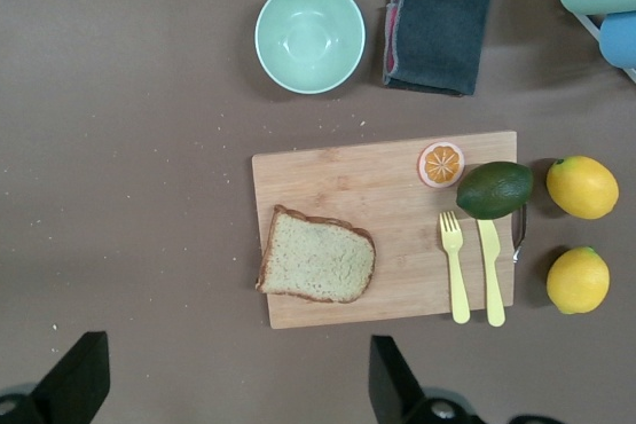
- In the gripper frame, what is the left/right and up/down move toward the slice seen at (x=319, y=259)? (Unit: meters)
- right by 0.074 m and down by 0.081 m
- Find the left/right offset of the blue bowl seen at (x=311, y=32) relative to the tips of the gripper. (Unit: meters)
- right by 0.060 m
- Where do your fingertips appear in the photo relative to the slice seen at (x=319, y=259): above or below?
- below
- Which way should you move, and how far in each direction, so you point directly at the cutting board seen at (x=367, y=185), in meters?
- right by 0.135 m and up by 0.012 m
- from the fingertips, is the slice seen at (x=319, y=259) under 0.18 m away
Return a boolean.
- false
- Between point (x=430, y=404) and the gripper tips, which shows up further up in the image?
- the gripper tips
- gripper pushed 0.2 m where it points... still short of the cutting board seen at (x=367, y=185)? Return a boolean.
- true
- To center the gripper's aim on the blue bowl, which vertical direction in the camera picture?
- up
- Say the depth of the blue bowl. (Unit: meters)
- 0.519 m
